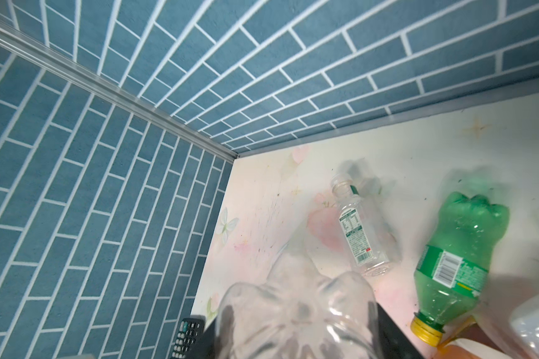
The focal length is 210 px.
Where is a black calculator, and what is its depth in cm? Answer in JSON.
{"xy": [191, 328], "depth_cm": 57.7}
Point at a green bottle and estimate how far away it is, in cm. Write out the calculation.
Pixel: (453, 265)
Edge pixels: (424, 341), (482, 195)
Apparent size = sqrt((482 - 424)^2 + (341 - 195)^2) = 157 px
True size ≈ 16.4 cm
Depth = focal length * true size / apparent size = 210 * 16.4 / 157 = 21.9 cm
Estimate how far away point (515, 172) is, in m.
0.258
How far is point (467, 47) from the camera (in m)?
0.268
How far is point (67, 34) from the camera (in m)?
0.391
